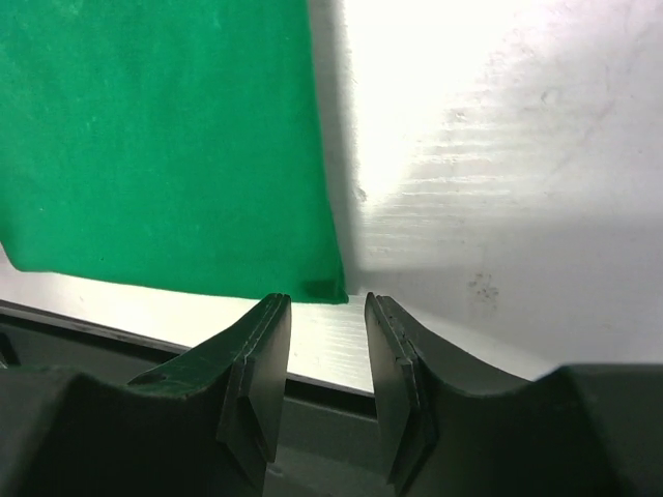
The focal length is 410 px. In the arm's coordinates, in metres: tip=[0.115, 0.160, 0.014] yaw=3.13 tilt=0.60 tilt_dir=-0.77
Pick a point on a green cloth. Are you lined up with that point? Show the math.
Green cloth: at (162, 144)
Going straight down, the gripper lands at: (334, 284)
Error right in the picture ≈ -0.078 m
Error up in the picture ≈ 0.047 m
Picture right, in the arm's axes = (cos(yaw), sin(yaw)) = (cos(3.13), sin(3.13)) = (-1.000, 0.012)
Picture up, in the arm's axes = (-sin(yaw), cos(yaw)) = (-0.012, -1.000)
Move = error right · picture right + error up · picture up = -0.078 · (-1.000, 0.012) + 0.047 · (-0.012, -1.000) = (0.077, -0.048) m
Target = tip + move = (0.115, 0.160) + (0.077, -0.048) = (0.192, 0.112) m
Distance to move = √(0.077² + (-0.048)²) = 0.091 m
Lined up (within 0.02 m)? 0.091 ≥ 0.02, so no
